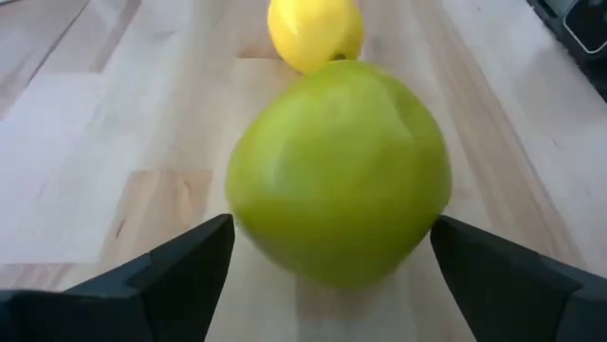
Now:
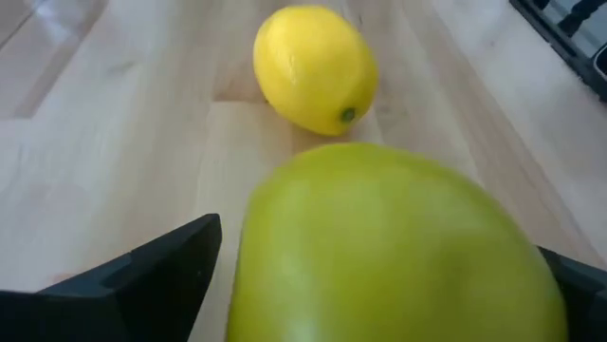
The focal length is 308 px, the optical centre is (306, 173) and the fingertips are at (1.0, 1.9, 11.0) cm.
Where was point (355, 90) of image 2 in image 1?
[343, 38]
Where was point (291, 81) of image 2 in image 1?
[294, 32]
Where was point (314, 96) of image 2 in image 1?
[311, 44]
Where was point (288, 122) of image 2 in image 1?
[295, 72]
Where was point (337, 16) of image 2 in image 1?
out of view
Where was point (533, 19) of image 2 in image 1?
out of view
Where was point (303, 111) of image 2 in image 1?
[304, 57]
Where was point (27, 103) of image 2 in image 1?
[97, 63]
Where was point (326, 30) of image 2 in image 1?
out of view
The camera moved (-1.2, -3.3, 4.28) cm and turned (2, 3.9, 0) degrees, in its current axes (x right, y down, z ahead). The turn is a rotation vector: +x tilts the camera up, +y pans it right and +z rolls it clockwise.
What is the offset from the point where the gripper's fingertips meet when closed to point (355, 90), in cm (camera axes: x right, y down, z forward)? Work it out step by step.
Match in image 1: (343, 38)
Lens distortion: small
Corrected for the turn = (343, 38) rotated by (-2, -3.9, 0) degrees = (321, 51)
Disparity in y = 51 - 90 = -39 px
Pixels from centre = 51 - 173 = -122 px
Depth = (focal length * move down - pixels from centre * move ahead) / disparity = (308 * (-3.3) - (-122) * 4.28) / (-39) = (-1016.4 - (-522.16)) / (-39) = -494.24 / (-39) = 12.7 cm
Right of the camera = (x - centre x) * depth / focal length = (355 - 306) * 12.7 / 308 = 2.0 cm
Down from the camera = (y - centre y) * depth / focal length = (90 - 173) * 12.7 / 308 = -3.4 cm
From the fingertips = (right, down, depth) - fingertips = (2.0, -3.4, 12.7) - (1.0, 1.9, 11.0) = (1.0, -5.3, 1.7) cm
Between the fingers? no
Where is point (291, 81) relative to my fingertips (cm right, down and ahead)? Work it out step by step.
Match in image 1: (294, 32)
Lens distortion: small
Corrected for the turn = (294, 32) rotated by (-2, -3.9, 0) degrees = (273, 44)
Disparity in y = 44 - 81 = -37 px
Pixels from centre = 44 - 173 = -129 px
Depth = (focal length * move down - pixels from centre * move ahead) / disparity = (308 * (-3.3) - (-129) * 4.28) / (-37) = (-1016.4 - (-552.12)) / (-37) = -464.28 / (-37) = 12.5 cm
Right of the camera = (x - centre x) * depth / focal length = (291 - 306) * 12.5 / 308 = -0.6 cm
Down from the camera = (y - centre y) * depth / focal length = (81 - 173) * 12.5 / 308 = -3.7 cm
From the fingertips = (right, down, depth) - fingertips = (-0.6, -3.7, 12.5) - (1.0, 1.9, 11.0) = (-1.6, -5.6, 1.5) cm
Between the fingers? no
